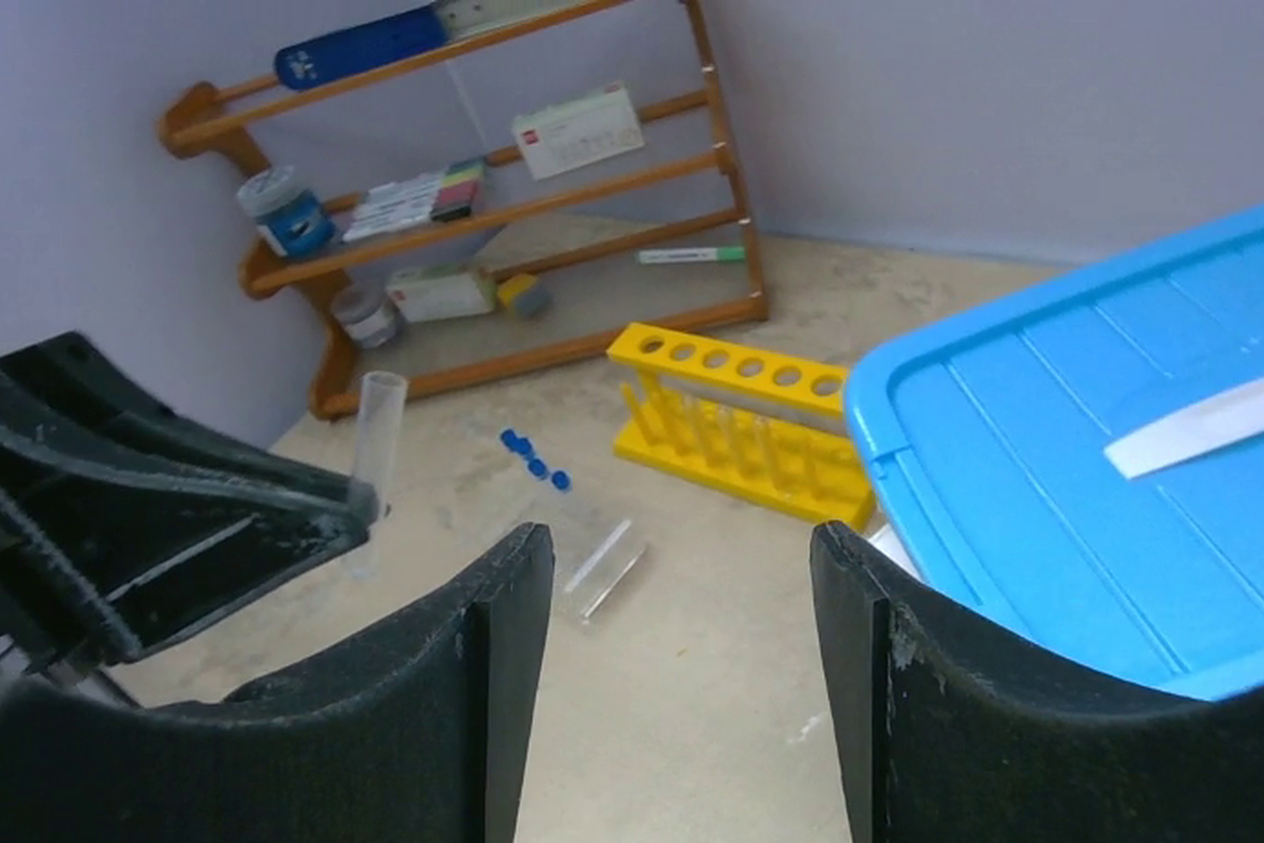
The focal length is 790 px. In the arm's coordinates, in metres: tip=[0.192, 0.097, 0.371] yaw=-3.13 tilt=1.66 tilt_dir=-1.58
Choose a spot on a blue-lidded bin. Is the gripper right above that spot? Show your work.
Blue-lidded bin: at (1241, 566)
Going straight down, the gripper lands at: (840, 836)
Gap right in the picture ≈ 0.165 m
Gap up in the picture ≈ 0.082 m
Picture right, in the arm's axes = (cos(yaw), sin(yaw)) = (cos(-3.13), sin(-3.13)) = (-1.000, -0.012)
Picture up, in the arm's axes = (-sin(yaw), cos(yaw)) = (0.012, -1.000)
Move = gap right × picture right + gap up × picture up = 0.165 × (-1.000, -0.012) + 0.082 × (0.012, -1.000) = (-0.164, -0.084) m
Target = tip + move = (0.192, 0.097) + (-0.164, -0.084) = (0.028, 0.013) m
Distance to move = √((-0.164)² + (-0.084)²) = 0.184 m
Lined up (within 0.02 m)? 0.184 ≥ 0.02, so no
